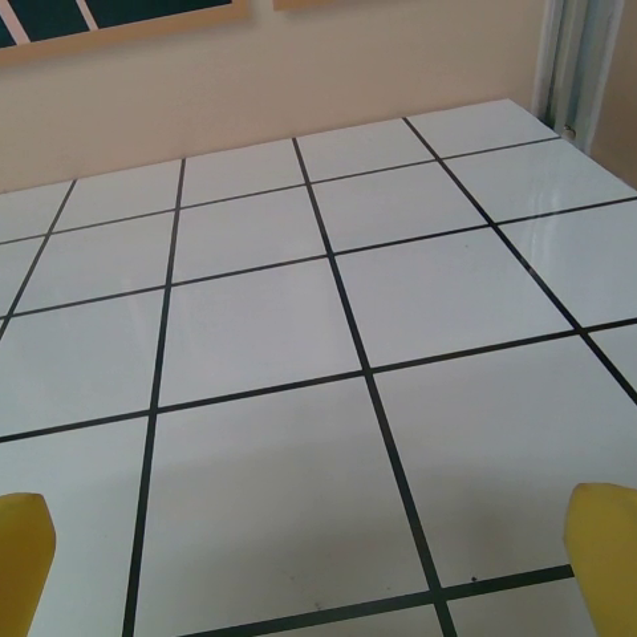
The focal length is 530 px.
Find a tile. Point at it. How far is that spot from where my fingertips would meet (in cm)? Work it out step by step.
Where the fingertips would meet: pixel (304, 517), depth ≈ 9.3 cm
Tile: pixel (276, 520), depth ≈ 19.1 cm
Forward = object depth - fingertip depth = 19.1 - 9.3 = 9.8 cm
Right of the fingertips ≈ -0.8 cm
Down from the fingertips ≈ 3.7 cm
Distance = √(forward² + right² + down²) = √(9.8² + (-0.8)² + 3.7²) = 10.5 cm
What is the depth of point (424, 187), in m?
0.365
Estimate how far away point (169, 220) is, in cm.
38.2
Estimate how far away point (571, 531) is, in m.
0.091
